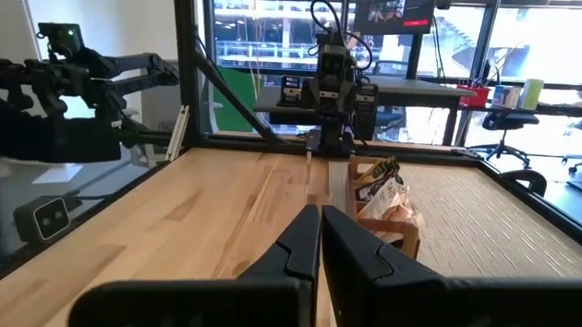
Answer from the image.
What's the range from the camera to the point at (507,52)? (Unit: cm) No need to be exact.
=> 329 centimeters
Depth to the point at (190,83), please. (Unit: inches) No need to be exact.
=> 29 inches
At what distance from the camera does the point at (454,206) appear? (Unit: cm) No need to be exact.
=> 53 centimeters
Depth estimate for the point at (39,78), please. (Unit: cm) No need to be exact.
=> 59 centimeters
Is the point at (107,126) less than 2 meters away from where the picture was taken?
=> Yes
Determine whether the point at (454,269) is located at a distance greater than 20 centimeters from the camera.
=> Yes
